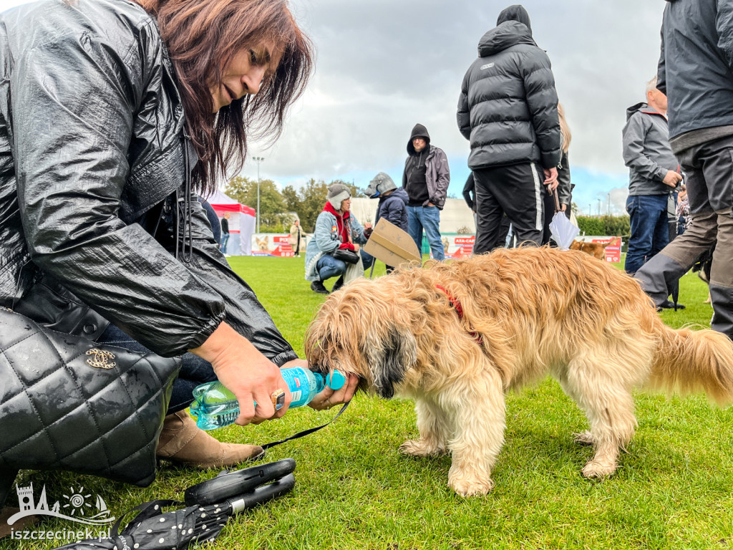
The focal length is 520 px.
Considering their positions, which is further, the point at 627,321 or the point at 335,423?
the point at 335,423

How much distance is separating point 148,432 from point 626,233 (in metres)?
55.6

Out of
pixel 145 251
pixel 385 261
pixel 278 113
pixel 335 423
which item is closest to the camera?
pixel 145 251

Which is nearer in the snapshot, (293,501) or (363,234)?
(293,501)

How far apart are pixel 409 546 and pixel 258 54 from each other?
2.01 m

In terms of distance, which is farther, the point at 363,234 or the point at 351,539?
the point at 363,234

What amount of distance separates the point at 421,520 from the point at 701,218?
11.8ft

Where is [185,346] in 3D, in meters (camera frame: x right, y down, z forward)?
(-0.56, 0.22, 1.61)

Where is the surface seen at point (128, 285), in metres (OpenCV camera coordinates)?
(-0.70, 0.03, 1.51)

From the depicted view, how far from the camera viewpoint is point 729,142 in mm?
3564

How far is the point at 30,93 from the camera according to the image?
1490 millimetres

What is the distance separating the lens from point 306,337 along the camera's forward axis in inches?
98.2

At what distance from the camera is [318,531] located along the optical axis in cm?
208

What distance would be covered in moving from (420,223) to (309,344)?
815cm

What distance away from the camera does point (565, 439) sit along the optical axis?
3.13 meters

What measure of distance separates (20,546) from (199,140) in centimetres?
167

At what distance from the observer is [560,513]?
225 centimetres

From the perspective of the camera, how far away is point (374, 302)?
242cm

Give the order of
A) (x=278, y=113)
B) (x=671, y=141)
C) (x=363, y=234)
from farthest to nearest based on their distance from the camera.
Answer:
1. (x=363, y=234)
2. (x=671, y=141)
3. (x=278, y=113)

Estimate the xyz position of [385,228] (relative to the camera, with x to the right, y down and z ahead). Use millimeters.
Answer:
(246, -598, 6680)

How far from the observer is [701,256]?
16.0ft

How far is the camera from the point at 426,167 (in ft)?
33.2

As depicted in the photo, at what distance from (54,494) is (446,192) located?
8.69 metres
